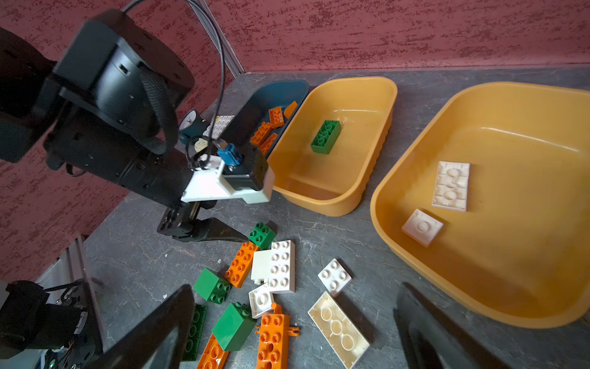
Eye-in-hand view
Prompt: How far is the upturned cream brick from my fingertips?
Response: 17.3 centimeters

Prompt: Tell me whether the jaws would still fall short of the white two-by-two plate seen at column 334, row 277 once pushed 9 centimeters along their axis.
Response: Yep

Prompt: Estimate how far the white two-by-two plate sits to the left or right of the gripper tips.
Response: Right: 5.4 centimeters

